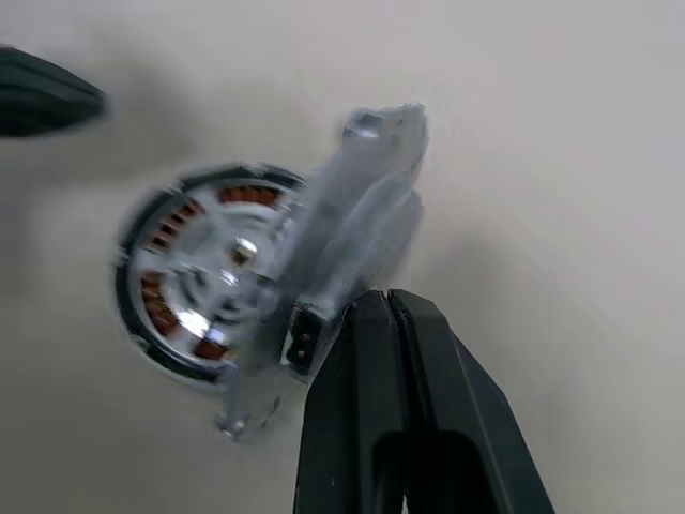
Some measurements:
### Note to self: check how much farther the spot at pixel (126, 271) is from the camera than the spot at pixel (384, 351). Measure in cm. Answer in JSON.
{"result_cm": 9}

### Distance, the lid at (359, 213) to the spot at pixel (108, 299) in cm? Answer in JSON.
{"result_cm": 13}

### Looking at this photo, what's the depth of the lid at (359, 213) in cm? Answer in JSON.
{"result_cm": 10}

